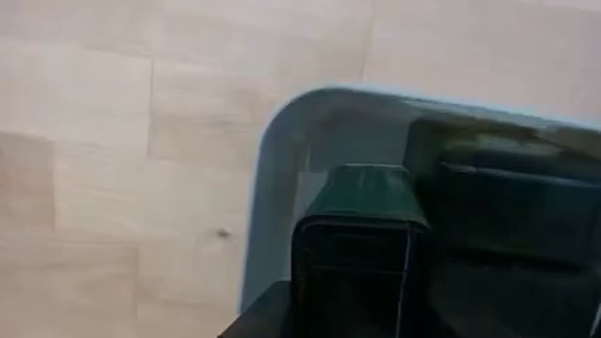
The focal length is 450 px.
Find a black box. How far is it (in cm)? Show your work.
Pixel: (351, 283)
Edge pixels: (293, 292), (402, 311)
Apparent size = √((402 − 293)² + (311 − 292)²) = 111 px
Actual size ≈ 2.3 cm
Depth = focal length × actual size / apparent size = 450 × 2.3 / 111 = 9.3 cm
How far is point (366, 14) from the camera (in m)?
0.201
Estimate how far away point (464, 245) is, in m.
0.121
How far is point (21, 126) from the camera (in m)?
0.229
